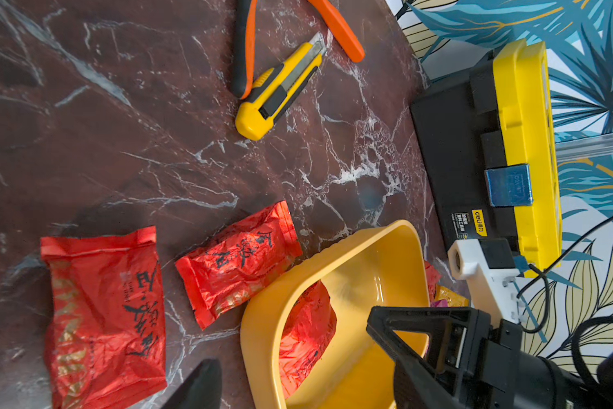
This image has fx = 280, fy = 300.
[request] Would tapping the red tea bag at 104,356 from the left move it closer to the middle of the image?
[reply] yes
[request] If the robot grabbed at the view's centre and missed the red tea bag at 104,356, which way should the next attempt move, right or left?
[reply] left
